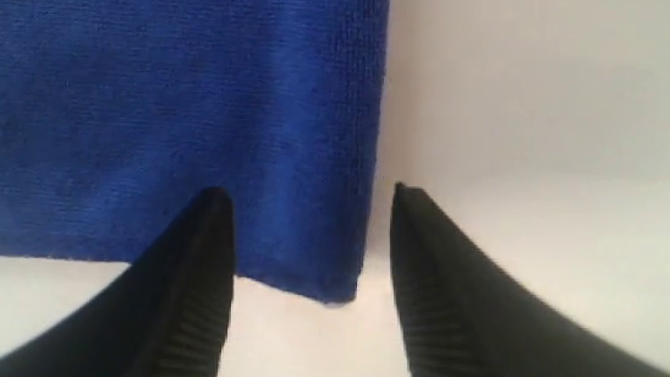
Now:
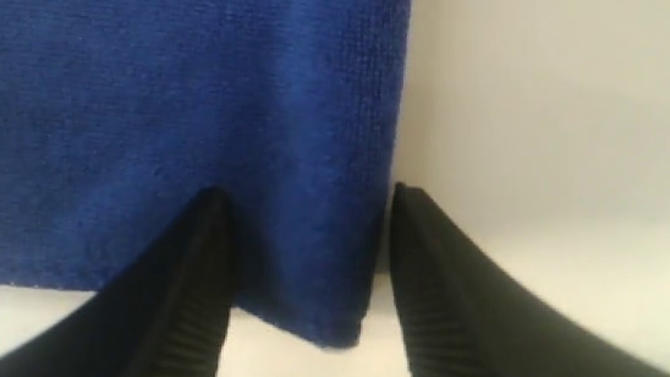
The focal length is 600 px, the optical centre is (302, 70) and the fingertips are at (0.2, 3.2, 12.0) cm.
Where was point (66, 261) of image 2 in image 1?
[95, 235]
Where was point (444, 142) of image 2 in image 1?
[429, 110]
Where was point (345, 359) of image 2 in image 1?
[346, 311]
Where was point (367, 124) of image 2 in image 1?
[354, 105]
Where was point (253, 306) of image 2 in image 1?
[257, 273]
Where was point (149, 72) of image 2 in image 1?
[164, 69]
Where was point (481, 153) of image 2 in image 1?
[462, 118]
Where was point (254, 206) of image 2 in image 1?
[258, 183]
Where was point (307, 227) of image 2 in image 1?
[305, 199]
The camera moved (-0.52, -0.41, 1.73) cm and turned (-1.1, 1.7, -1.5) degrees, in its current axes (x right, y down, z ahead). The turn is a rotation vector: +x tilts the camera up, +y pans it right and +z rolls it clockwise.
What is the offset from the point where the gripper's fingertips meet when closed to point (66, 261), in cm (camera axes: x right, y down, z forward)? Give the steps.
Same point in image 1: (95, 235)
Lens distortion: small
With the camera's turn undone = (95, 235) rotated by (1.1, -1.7, 1.5) degrees = (72, 219)
Disparity in y = 219 - 261 = -42 px
Pixels from centre = 219 - 70 = 149 px
Depth = (focal length × move down - pixels from centre × move ahead) / disparity = (600 × (-0.41) - 149 × 1.73) / (-42) = (-246 - 257.77) / (-42) = -503.77 / (-42) = 12.0 cm
Right of the camera = (x - centre x) × depth / focal length = (66 - 302) × 12.0 / 600 = -4.7 cm
Down from the camera = (y - centre y) × depth / focal length = (261 - 70) × 12.0 / 600 = 3.8 cm
Offset = (right, down, depth) - fingertips = (-4.7, 3.8, 12.0) - (0.2, 3.2, 12.0) = (-4.9, 0.6, 0.0) cm
Between the fingers? maybe
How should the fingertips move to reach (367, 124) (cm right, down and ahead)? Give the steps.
Same point in image 1: (354, 105)
Lens distortion: small
With the camera's turn undone = (354, 105) rotated by (1.1, -1.7, 1.5) degrees = (335, 95)
Disparity in x = 335 - 367 = -32 px
Pixels from centre = 335 - 302 = 33 px
Depth = (focal length × move right - pixels from centre × move ahead) / disparity = (600 × (-0.52) - 33 × 1.73) / (-32) = (-312 - 57.09) / (-32) = -369.09 / (-32) = 11.5 cm
Right of the camera = (x - centre x) × depth / focal length = (367 - 302) × 11.5 / 600 = 1.2 cm
Down from the camera = (y - centre y) × depth / focal length = (124 - 70) × 11.5 / 600 = 1.0 cm
Offset = (right, down, depth) - fingertips = (1.2, 1.0, 11.5) - (0.2, 3.2, 12.0) = (1.0, -2.2, -0.5) cm
Between the fingers? no
